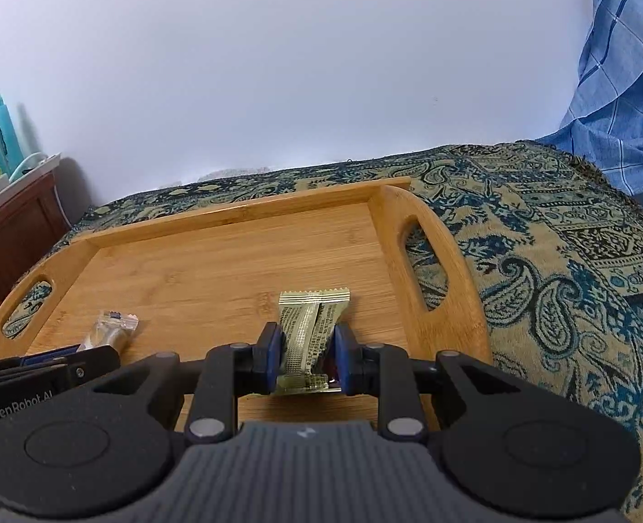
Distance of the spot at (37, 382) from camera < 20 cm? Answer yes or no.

yes

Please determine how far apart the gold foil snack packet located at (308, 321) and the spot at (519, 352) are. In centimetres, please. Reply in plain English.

About 11.8 cm apart.

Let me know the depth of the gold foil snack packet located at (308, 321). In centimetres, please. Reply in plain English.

It's roughly 14.5 cm from the lens.

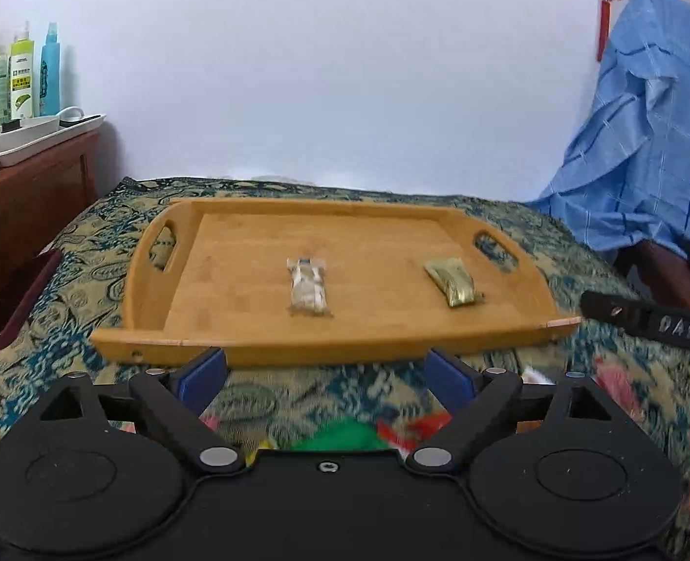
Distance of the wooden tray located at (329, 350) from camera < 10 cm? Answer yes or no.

no

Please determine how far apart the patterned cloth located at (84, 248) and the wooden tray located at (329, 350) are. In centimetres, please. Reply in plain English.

About 31.8 cm apart.

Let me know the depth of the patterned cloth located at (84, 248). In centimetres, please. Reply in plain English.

It's roughly 33.8 cm from the lens.

